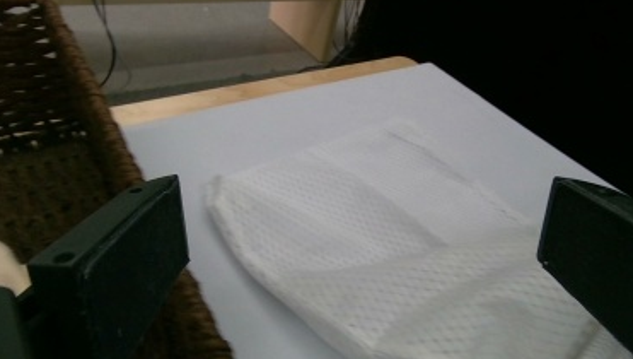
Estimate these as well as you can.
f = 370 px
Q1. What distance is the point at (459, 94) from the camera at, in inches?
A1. 21.5in.

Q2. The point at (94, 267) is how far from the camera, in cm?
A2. 6.2cm.

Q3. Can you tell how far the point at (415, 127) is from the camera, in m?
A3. 0.463m.

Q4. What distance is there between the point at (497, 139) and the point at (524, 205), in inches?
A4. 4.6in.

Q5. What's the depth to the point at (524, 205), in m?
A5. 0.398m.

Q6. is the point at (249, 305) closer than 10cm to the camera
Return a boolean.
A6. False

